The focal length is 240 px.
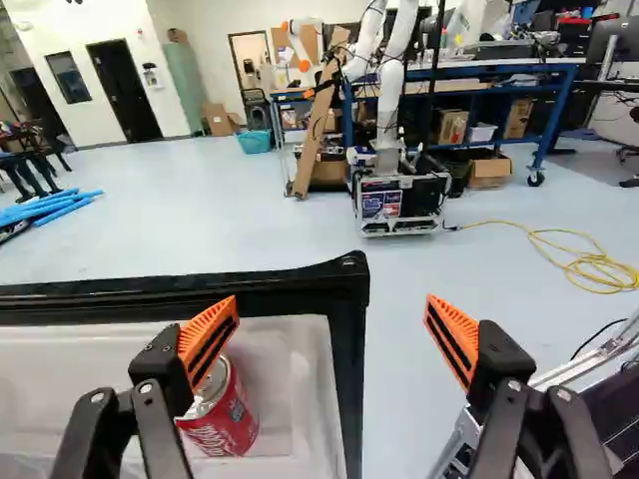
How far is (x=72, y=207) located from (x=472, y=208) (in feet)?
13.028

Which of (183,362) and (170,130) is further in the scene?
(170,130)

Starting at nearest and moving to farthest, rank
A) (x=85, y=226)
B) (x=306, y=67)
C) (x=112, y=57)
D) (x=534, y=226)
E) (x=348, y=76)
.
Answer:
(x=348, y=76) < (x=534, y=226) < (x=85, y=226) < (x=306, y=67) < (x=112, y=57)

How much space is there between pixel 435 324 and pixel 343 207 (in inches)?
80.59

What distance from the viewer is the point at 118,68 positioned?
5.032 meters

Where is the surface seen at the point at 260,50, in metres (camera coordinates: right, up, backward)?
(-1.692, 4.854, -5.754)

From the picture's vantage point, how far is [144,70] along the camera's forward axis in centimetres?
505.3

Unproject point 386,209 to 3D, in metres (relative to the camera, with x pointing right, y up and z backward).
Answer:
(0.370, 0.256, -1.533)

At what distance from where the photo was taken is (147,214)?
2.281 metres

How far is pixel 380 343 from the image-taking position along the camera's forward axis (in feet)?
3.332

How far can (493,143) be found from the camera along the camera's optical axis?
6.860ft

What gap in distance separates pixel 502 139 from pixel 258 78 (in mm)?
6197

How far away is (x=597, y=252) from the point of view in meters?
1.403

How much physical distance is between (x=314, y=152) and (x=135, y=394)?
223.6cm

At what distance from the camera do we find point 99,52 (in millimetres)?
4835

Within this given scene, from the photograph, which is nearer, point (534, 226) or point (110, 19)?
point (534, 226)

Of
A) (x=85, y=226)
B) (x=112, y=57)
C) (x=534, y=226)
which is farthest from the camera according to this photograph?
(x=112, y=57)

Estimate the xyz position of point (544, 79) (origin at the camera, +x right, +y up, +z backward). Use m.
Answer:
(1.685, 1.330, -1.806)

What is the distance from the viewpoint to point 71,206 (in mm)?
2484

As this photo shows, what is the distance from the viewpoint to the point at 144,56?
193.72 inches

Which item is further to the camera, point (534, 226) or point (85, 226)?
point (85, 226)

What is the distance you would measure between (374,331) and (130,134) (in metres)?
7.621

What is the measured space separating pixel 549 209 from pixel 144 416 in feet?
8.442
